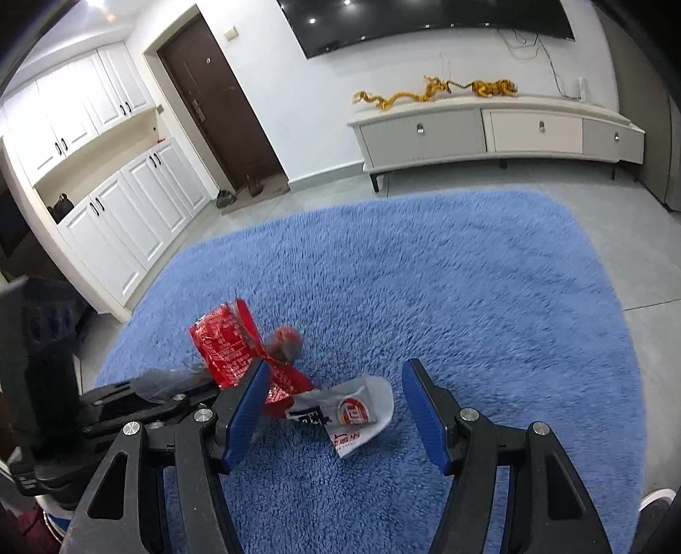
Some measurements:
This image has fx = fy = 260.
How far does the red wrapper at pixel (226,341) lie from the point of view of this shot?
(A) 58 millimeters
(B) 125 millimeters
B
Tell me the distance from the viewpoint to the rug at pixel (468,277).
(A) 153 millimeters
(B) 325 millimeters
A
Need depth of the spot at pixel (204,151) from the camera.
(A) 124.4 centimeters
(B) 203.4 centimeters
B
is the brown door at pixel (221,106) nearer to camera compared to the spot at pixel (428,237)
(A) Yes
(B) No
B
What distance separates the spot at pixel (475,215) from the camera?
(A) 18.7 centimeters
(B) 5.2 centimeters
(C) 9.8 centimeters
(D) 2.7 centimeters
A
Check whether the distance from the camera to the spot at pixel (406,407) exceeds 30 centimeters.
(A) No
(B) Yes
A
